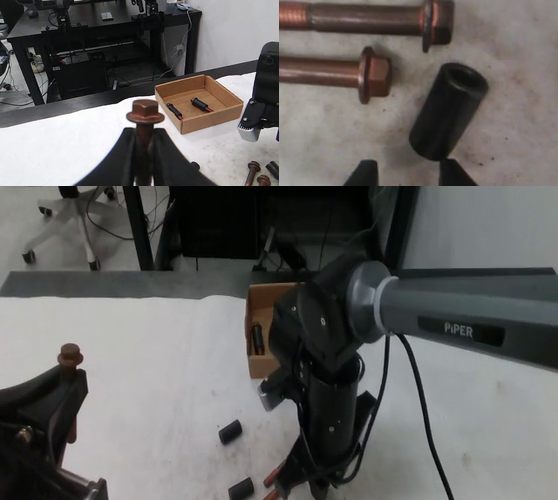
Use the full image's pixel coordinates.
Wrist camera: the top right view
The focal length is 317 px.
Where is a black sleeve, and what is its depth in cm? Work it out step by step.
Position in the image: (449, 112)
Opposite edges: (424, 158), (470, 67)
Size in the image = √((470 − 424)² + (158 − 67)²) = 102 px
Actual size ≈ 4.0 cm
Depth = focal length × actual size / size in the image = 317 × 4.0 / 102 = 12.4 cm
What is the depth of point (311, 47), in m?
0.12
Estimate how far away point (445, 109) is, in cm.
11.9
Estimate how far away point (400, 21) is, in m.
0.11
